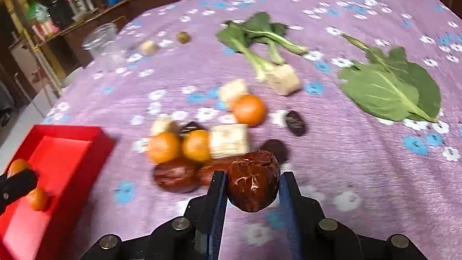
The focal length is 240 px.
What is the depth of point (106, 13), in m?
1.236
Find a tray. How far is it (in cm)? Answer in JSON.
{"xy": [58, 154], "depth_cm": 28.7}
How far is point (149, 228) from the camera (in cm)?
18.7
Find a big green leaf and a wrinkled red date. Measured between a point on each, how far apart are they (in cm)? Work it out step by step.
Big green leaf: at (392, 88), depth: about 22.8 cm
Wrinkled red date: at (252, 178), depth: about 10.8 cm
Difference in the image plane: about 16.3 cm
Depth difference = 22.8 - 10.8 = 12.0 cm
Distance = sqrt(difference in the image plane^2 + depth difference^2) = sqrt(16.3^2 + 12.0^2) = 20.2 cm
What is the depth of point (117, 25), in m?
1.321
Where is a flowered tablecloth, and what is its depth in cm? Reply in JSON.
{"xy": [411, 198], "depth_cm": 15.7}
